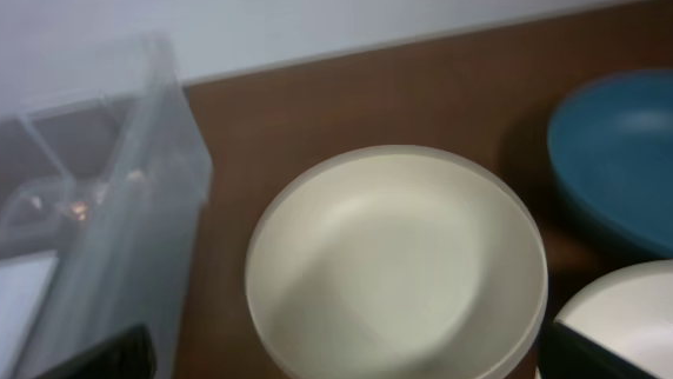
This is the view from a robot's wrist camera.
Which way should the gripper move sideways to bump into the white label at x=6, y=300, left or right, from the camera's view? Answer in JSON. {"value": "left"}
Which border of the image, right or left, is farther from the white label at x=6, y=300? Answer in JSON. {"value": "right"}
